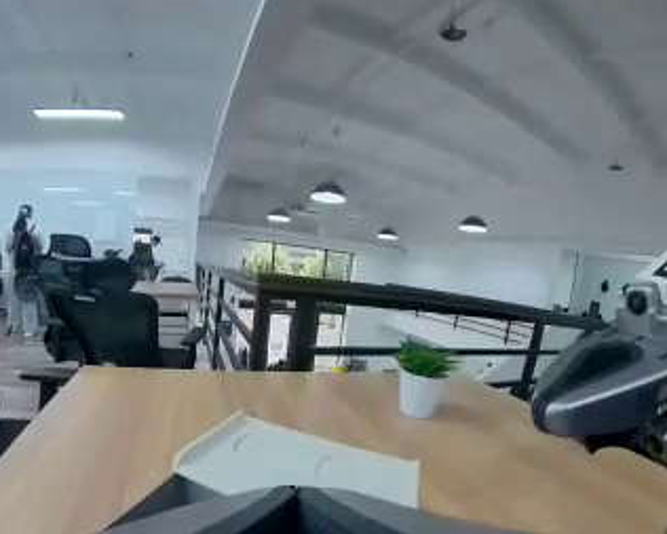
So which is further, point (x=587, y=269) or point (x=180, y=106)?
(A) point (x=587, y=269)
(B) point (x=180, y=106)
A
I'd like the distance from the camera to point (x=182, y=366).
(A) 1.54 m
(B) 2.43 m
A
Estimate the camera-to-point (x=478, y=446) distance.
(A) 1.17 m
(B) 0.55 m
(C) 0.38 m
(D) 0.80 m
B
